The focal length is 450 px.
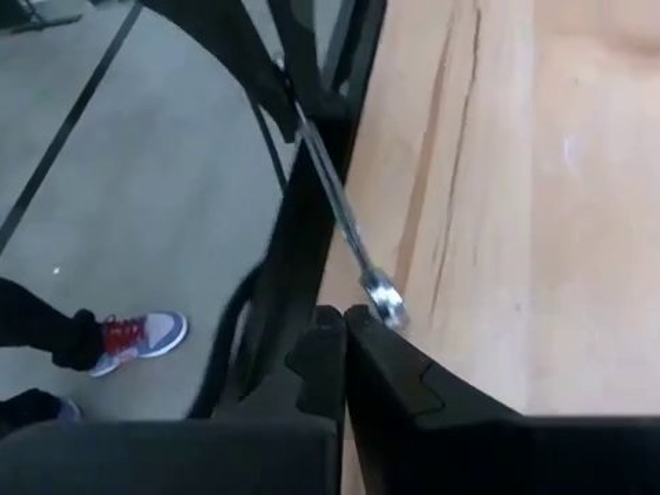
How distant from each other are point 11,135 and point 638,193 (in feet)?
6.86

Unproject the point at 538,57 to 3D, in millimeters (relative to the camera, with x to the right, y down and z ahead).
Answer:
(66, -61, 146)

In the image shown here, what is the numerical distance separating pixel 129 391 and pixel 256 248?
1.450 feet

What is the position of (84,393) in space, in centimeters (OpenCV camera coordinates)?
(-58.4, 34.8, 101.3)

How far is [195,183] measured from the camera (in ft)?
4.12

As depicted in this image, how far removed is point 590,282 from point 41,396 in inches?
47.27

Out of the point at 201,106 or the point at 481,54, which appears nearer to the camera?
the point at 481,54

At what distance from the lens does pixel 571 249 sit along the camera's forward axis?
0.11 m

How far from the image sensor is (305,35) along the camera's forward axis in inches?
5.41

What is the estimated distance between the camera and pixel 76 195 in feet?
4.52

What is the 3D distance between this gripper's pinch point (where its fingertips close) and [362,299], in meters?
0.01

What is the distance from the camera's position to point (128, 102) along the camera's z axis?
61.08 inches

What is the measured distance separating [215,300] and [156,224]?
334 mm

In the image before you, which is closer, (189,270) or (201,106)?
(189,270)

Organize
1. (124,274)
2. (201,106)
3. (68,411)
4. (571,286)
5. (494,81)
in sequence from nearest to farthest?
(571,286) < (494,81) < (68,411) < (124,274) < (201,106)

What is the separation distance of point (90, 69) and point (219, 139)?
86.6 cm

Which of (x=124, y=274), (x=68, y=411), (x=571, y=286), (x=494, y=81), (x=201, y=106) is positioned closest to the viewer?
(x=571, y=286)

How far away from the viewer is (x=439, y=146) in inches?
5.48

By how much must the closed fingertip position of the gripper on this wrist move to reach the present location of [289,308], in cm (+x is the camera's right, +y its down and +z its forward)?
(-1.5, -0.2, 1.6)

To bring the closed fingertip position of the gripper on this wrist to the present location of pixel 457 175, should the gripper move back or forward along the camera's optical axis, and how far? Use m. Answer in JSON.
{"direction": "forward", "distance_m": 0.023}

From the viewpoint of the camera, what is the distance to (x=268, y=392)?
6.4cm

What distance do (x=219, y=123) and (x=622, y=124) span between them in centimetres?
135.4

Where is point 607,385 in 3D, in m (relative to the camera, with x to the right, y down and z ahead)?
(0.058, 0.029, 0.097)

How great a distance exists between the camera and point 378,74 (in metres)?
0.16

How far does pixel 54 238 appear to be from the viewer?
130.7 centimetres

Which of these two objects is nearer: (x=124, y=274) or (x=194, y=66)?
(x=124, y=274)

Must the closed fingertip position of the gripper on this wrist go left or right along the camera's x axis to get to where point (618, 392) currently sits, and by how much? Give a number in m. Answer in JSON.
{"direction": "right", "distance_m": 0.057}
